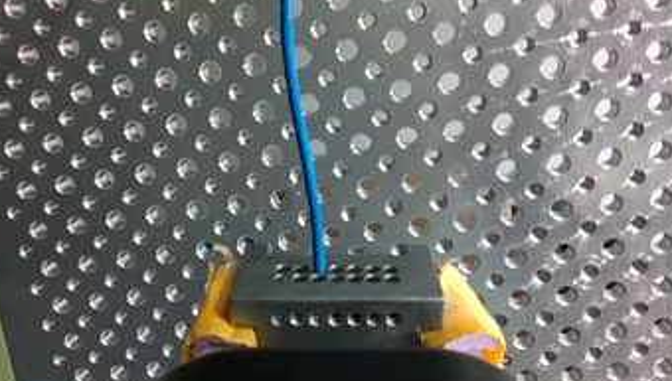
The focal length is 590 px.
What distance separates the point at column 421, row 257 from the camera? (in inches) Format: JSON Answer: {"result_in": 4.9}
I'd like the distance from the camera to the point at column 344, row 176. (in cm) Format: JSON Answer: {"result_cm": 26.3}
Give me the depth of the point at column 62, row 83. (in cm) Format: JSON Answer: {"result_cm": 26.6}
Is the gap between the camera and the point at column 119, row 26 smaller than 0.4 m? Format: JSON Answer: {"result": true}
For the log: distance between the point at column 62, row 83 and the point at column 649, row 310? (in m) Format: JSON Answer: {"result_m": 0.279}
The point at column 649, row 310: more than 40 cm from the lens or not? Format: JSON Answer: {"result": false}
